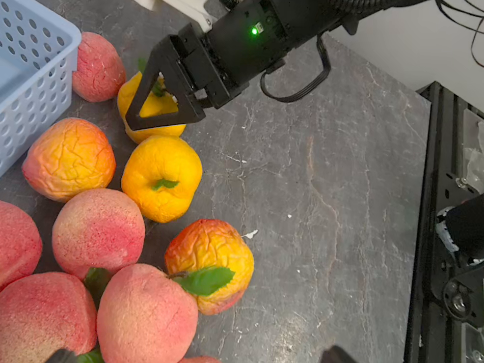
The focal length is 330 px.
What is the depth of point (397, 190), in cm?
44.4
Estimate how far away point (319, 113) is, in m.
0.470
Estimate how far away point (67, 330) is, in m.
0.201
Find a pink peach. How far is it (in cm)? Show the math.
Location: (100, 222)
Endpoints: (52, 241), (144, 223)
Apparent size = √((144 - 52)² + (241 - 223)²) = 94 px
True size ≈ 6.6 cm
Depth = focal length × true size / apparent size = 330 × 6.6 / 94 = 23.2 cm
